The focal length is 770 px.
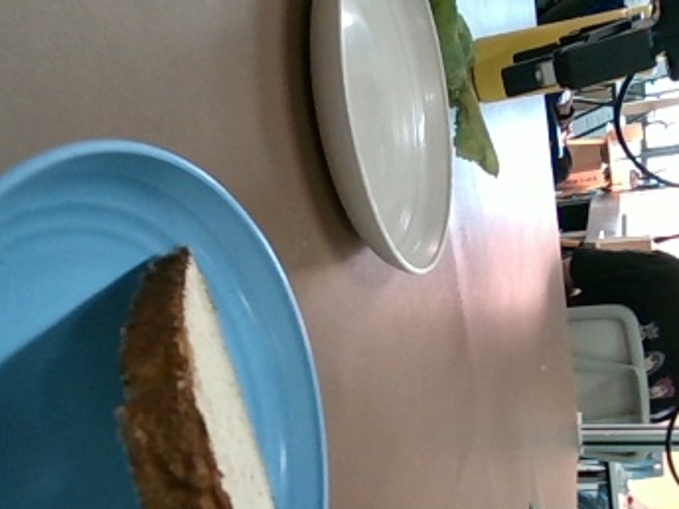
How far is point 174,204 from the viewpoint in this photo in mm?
244

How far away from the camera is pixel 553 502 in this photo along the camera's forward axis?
112.5cm

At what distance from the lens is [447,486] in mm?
575

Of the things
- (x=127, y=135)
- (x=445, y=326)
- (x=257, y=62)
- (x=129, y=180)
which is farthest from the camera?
(x=445, y=326)

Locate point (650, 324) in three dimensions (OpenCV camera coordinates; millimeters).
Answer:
(845, 193, 2081)

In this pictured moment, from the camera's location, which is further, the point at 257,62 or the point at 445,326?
the point at 445,326

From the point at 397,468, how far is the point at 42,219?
1.086 feet

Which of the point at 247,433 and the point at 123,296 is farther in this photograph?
the point at 123,296

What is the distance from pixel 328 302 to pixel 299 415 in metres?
0.101

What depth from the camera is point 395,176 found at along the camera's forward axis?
51.1cm

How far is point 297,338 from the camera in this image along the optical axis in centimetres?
30.0

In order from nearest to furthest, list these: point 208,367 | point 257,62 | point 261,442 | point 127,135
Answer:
1. point 208,367
2. point 127,135
3. point 261,442
4. point 257,62

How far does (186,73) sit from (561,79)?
472 mm

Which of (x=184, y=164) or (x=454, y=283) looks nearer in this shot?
(x=184, y=164)

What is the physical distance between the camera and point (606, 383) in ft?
6.765

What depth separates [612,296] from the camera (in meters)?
2.140

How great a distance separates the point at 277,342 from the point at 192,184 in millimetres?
82

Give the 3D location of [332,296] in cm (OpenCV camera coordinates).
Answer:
(-0.4, 2.3, 40.1)

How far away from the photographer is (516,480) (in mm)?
843

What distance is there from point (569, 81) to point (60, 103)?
1.776ft

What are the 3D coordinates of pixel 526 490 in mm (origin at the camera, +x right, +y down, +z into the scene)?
(226, 286, 908)

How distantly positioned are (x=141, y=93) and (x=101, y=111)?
0.081 ft

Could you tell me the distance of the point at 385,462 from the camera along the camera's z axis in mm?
452
